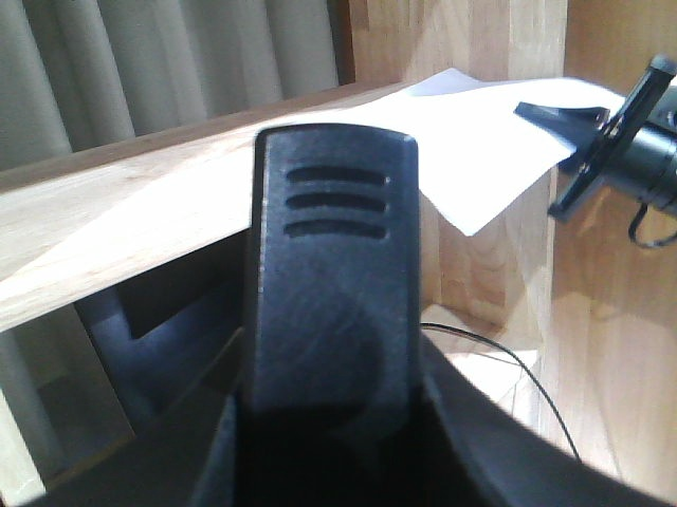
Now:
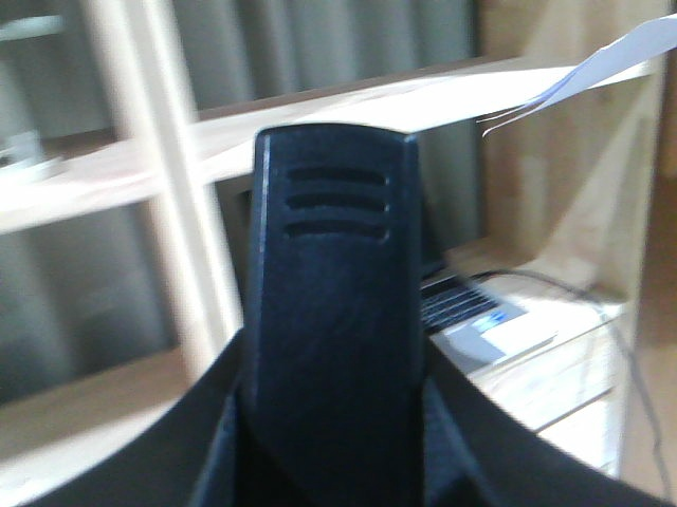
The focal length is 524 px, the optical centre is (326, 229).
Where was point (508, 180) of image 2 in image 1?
hidden
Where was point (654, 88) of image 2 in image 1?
hidden
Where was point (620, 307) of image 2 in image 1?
[536, 353]
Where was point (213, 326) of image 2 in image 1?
out of view
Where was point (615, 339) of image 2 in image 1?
[534, 387]
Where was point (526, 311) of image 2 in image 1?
hidden
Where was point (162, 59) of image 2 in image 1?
out of view
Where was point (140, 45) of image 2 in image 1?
out of view
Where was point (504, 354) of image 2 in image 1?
hidden
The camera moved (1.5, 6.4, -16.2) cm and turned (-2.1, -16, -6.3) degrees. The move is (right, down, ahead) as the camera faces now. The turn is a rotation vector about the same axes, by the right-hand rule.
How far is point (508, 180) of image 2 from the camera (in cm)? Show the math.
Match in image 1: hidden, so can't triangulate
Depth by eye ~ 91.9 cm
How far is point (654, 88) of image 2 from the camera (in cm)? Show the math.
Match in image 1: hidden, so can't triangulate
Depth by eye ~ 64.8 cm
